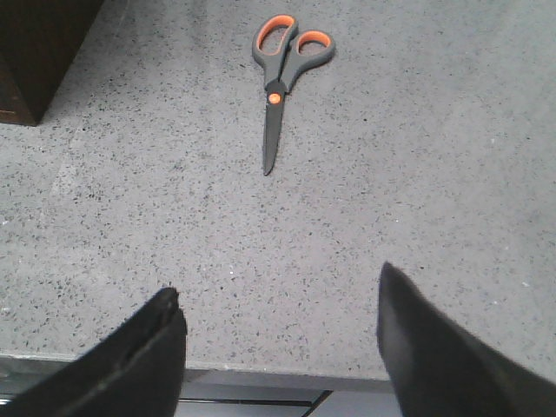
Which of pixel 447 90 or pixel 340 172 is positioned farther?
pixel 447 90

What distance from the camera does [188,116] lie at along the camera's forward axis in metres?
0.358

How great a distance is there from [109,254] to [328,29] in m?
0.319

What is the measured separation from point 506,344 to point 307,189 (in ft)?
0.543

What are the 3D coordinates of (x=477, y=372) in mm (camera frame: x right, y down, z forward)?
(33, 29, 71)

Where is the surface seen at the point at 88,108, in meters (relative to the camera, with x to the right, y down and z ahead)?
(-0.152, -0.073, 0.350)

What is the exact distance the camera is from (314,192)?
1.070 ft

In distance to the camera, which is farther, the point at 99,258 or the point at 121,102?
the point at 121,102

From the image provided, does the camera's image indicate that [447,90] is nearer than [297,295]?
No

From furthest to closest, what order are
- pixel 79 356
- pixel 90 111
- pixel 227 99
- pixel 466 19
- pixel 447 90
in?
pixel 466 19, pixel 447 90, pixel 227 99, pixel 90 111, pixel 79 356

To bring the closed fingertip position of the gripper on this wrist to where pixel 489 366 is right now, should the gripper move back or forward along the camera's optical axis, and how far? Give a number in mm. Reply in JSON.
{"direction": "back", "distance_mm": 43}

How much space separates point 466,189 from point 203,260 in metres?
0.213

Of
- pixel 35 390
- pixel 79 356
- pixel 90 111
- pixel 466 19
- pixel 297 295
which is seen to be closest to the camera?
pixel 35 390

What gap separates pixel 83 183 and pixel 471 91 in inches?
13.92

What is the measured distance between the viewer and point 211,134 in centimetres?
34.9

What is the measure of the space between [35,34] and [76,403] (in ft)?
1.067

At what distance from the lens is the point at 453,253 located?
1.008 feet

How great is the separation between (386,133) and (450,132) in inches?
2.32

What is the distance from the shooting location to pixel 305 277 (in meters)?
0.286

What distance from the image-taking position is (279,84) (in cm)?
38.2

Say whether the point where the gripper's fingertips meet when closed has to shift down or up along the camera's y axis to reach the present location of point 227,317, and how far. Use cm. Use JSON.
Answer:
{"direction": "down", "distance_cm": 4.2}

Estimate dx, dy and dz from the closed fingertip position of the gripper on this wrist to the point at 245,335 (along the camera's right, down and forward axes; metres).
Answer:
(-0.021, 0.051, 0.144)

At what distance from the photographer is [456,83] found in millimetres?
418

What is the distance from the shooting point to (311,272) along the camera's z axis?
0.945ft

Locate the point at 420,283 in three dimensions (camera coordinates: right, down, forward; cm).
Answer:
(9.8, 5.8, 29.1)

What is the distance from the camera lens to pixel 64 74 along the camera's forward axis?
1.201 ft

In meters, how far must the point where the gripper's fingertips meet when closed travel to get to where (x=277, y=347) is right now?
0.153
